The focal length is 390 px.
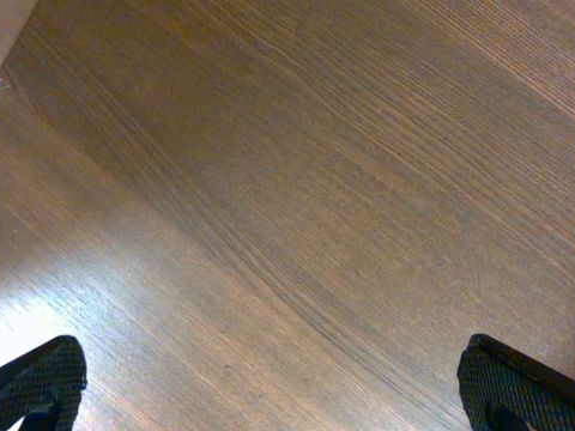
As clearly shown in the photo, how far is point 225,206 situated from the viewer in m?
0.362

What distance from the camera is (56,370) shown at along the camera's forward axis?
0.270ft

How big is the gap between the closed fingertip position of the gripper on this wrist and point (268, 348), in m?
0.279

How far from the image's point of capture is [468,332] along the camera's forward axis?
330mm

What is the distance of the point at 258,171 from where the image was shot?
0.356 m

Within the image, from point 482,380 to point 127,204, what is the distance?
35.6 centimetres

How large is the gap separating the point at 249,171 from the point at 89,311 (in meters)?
0.218

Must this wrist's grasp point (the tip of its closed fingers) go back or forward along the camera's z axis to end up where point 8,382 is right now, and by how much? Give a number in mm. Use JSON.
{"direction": "back", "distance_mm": 27}

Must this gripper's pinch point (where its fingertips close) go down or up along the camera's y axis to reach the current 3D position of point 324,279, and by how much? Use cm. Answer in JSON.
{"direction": "down", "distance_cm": 2.3}

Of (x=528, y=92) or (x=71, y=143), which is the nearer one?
(x=528, y=92)

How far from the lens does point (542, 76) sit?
1.037ft

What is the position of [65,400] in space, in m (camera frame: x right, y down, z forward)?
(-0.050, 0.042, 0.085)

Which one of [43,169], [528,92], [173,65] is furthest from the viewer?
[43,169]

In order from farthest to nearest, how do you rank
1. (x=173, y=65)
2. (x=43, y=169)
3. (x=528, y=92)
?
(x=43, y=169) > (x=173, y=65) > (x=528, y=92)

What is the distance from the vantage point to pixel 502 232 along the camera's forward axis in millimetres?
324

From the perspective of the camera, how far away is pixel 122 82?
0.375 metres

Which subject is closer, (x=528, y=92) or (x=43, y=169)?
(x=528, y=92)

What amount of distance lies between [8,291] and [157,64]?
0.285 metres

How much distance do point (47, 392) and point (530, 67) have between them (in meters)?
0.378

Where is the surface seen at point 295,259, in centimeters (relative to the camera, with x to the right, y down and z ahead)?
(0.7, 3.9, 35.3)

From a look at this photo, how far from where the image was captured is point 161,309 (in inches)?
14.78

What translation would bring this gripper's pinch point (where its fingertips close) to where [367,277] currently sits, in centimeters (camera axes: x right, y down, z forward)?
(7.3, 2.0, 24.8)

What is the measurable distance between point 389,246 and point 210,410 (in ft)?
0.759

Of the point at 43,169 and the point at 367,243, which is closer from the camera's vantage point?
the point at 367,243

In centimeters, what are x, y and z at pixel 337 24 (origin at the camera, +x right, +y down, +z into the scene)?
(4.4, -16.8, 34.1)

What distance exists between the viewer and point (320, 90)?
34.5 cm

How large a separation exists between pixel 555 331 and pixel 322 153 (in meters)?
0.242
